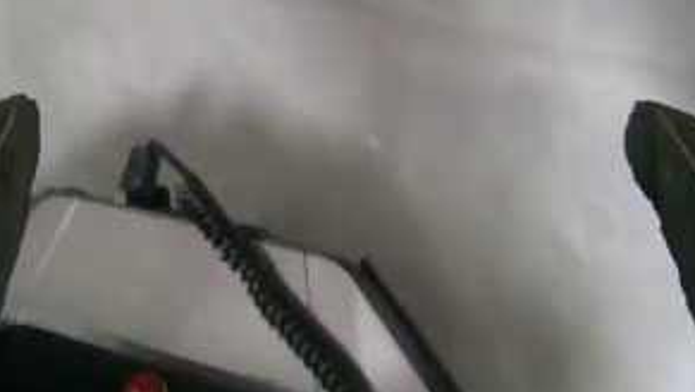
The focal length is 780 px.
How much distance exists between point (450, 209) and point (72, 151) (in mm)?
395

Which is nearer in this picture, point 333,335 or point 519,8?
point 333,335

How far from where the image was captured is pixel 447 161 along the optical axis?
714 mm

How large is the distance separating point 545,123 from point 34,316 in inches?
17.63

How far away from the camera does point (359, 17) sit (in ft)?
2.447

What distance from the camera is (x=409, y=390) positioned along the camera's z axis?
0.470 m

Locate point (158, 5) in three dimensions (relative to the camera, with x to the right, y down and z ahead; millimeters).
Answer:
(-197, -199, 796)

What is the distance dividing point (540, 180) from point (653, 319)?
5.58 inches

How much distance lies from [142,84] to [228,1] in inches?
4.89

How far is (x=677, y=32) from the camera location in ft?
2.237

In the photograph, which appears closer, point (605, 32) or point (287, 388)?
point (287, 388)

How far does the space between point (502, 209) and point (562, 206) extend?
4.9cm

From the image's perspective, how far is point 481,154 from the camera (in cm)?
70.8

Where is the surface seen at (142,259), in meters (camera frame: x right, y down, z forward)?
(-0.136, 0.042, 0.513)

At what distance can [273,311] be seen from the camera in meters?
0.482

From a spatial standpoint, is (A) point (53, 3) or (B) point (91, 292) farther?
(A) point (53, 3)

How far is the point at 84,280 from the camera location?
52.0 cm

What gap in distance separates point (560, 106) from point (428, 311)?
21.3 centimetres

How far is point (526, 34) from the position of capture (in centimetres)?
70.9

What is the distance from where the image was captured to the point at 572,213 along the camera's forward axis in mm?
687

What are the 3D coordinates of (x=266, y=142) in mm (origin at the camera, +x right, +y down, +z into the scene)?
(-79, -53, 756)
